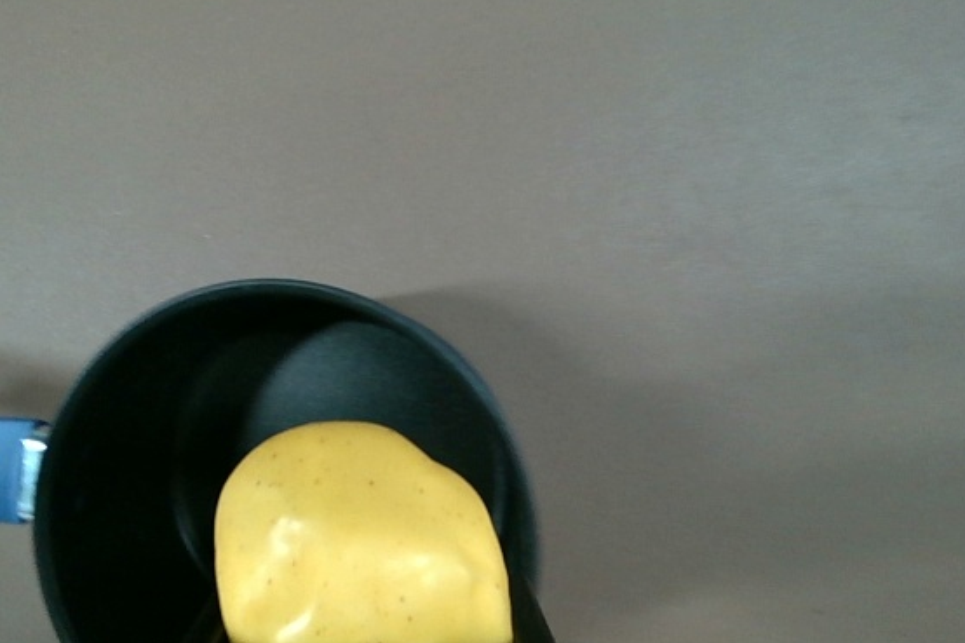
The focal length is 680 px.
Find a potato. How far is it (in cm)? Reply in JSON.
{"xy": [364, 582], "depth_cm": 11.9}
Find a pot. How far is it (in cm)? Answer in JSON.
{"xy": [119, 514], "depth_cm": 26.6}
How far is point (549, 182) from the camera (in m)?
0.280
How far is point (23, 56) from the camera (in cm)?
30.6
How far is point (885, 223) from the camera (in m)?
0.265
